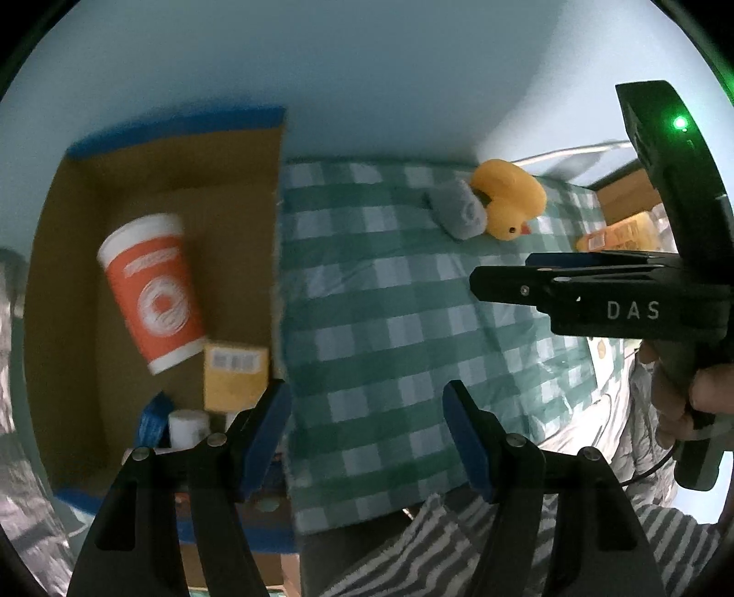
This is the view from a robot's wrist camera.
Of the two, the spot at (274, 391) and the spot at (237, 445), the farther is the spot at (274, 391).
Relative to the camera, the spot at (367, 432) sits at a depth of 254 mm.
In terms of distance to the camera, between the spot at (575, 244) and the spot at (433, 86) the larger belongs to the spot at (575, 244).
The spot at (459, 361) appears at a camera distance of 285 mm.
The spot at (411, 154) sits 293 mm from the camera.
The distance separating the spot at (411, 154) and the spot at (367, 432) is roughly 307 mm.
